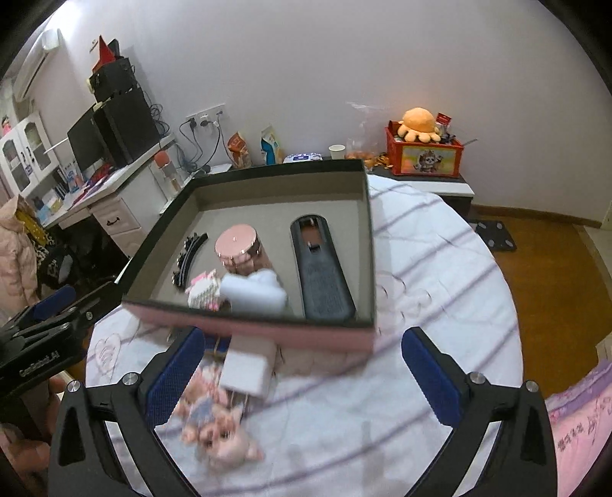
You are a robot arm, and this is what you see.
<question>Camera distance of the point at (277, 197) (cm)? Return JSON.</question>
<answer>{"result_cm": 34.6}</answer>
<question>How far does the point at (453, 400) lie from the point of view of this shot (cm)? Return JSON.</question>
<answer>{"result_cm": 5.8}</answer>
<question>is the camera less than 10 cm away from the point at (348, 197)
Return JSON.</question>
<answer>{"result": false}</answer>
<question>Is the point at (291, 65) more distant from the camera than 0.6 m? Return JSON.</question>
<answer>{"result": true}</answer>
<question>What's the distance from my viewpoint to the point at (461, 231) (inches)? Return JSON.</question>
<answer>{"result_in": 9.7}</answer>
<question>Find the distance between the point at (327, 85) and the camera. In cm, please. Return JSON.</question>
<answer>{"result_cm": 83.2}</answer>
